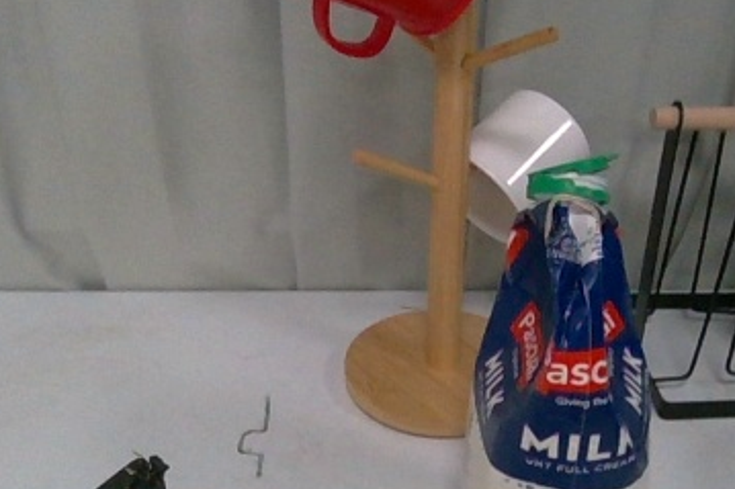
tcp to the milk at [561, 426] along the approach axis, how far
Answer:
5.7 inches along the approach axis.
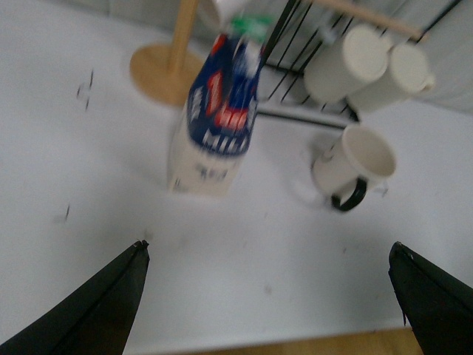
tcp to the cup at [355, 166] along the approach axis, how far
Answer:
10.3 inches along the approach axis.
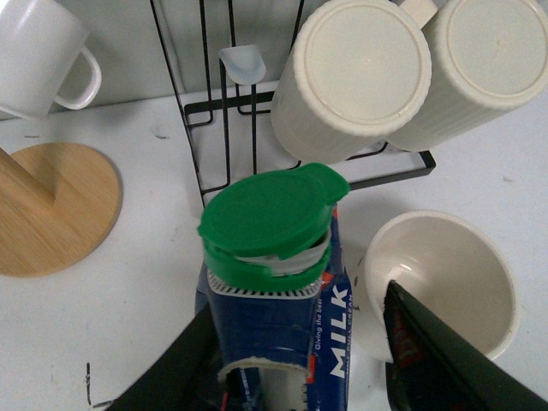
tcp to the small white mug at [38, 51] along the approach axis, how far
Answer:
5.2 inches along the approach axis.
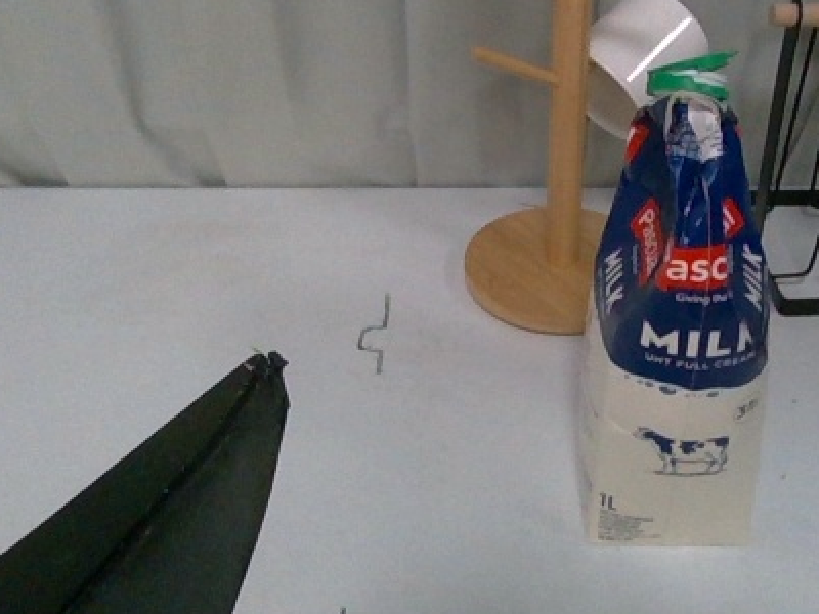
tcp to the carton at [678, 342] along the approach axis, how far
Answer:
5.8 inches along the approach axis.
